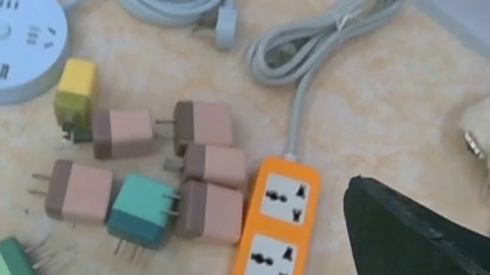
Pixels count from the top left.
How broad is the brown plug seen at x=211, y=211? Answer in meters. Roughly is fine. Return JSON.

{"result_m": 0.05}

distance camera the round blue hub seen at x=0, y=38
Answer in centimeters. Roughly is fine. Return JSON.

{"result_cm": 48}

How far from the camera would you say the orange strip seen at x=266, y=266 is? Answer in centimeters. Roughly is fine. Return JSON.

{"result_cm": 43}

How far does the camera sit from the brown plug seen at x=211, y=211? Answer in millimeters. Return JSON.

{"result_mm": 437}

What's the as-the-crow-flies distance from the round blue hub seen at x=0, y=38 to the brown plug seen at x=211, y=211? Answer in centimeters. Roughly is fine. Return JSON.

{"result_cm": 22}

